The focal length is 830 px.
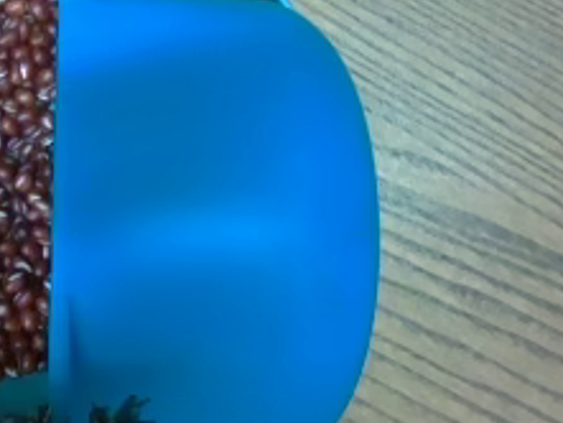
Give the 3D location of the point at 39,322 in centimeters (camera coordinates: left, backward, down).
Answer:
(7.6, -25.4, 3.5)

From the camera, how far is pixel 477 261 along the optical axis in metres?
0.33

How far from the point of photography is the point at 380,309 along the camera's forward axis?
323 millimetres

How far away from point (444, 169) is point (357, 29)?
61 mm

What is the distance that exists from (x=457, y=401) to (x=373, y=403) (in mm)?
30

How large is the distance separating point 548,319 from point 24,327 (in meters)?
0.19

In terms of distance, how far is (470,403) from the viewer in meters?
0.33

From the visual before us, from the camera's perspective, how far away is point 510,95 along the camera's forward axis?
1.079 ft

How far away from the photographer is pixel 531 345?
33.0 centimetres

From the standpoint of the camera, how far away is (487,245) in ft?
1.08

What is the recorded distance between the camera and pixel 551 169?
1.085 ft

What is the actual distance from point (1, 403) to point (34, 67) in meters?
0.10

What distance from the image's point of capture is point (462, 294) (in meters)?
0.33

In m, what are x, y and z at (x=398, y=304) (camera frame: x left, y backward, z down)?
(-0.040, -0.324, 0.033)

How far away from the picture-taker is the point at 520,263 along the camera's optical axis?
33.0cm

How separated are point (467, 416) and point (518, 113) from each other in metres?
0.11

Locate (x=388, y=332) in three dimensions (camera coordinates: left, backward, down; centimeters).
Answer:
(-3.7, -32.3, 4.4)
